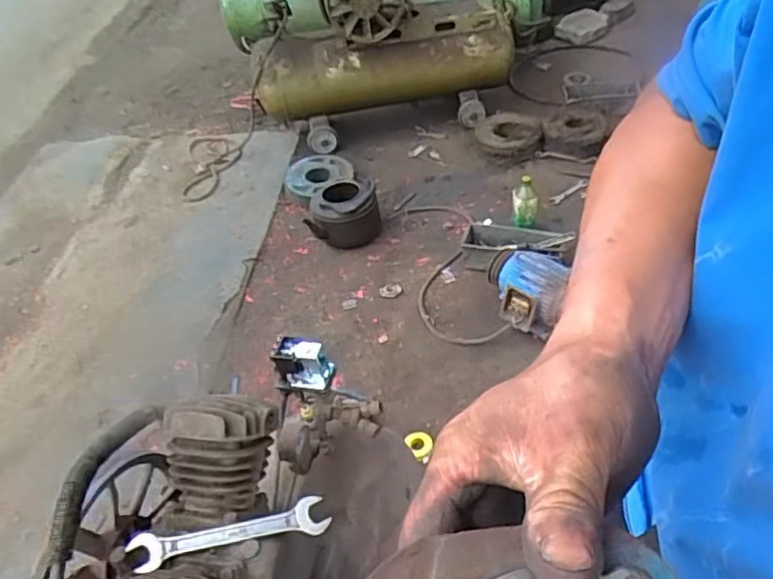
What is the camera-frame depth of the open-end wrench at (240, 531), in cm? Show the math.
Opposite edges: (123, 561), (329, 516)
True size parallel to the image plane ≈ 24.9 cm
Size in the image = √((329 − 123)² + (561 − 516)²) = 211 px
Focal length ≈ 620 px
Depth = focal length × true size ÷ size in the image = 620 × 24.9 ÷ 211 = 73.2 cm
